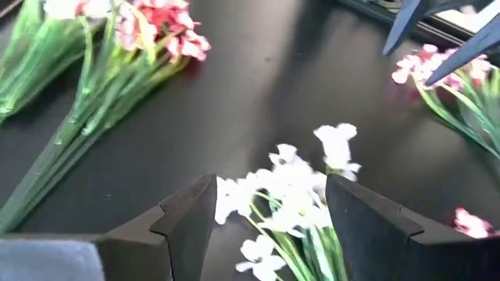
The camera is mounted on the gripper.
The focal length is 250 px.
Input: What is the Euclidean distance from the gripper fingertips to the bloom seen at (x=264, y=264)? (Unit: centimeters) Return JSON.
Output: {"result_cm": 13.9}
